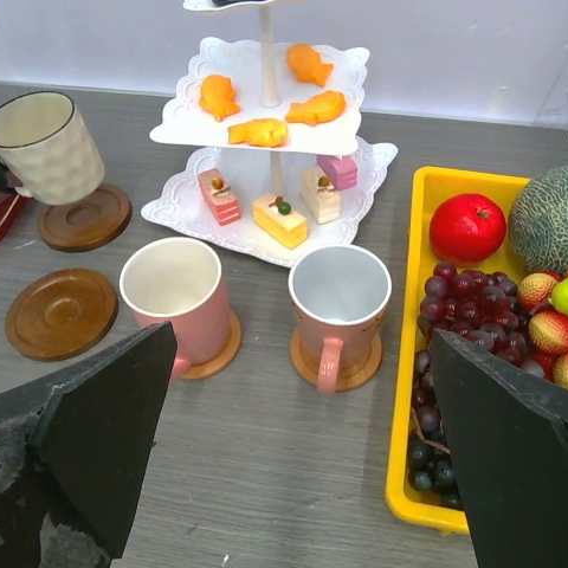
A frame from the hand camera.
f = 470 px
- How far does the TCP still need to travel forward to reach the level of the yellow tray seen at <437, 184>?
- Roughly 0.344 m ahead of the tips.
- Please say whether the yellow tray lies to the right of the robot's hand. Write 1 for yes and 0 for no.
- 1
- Would you say the white three-tier stand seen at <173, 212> is less than 0.6 m from the gripper's fingertips? Write 1 for yes and 0 for no.
- 1
- The cream mug seen at <55, 136> left of the gripper? Write 1 for yes and 0 for no.
- 1
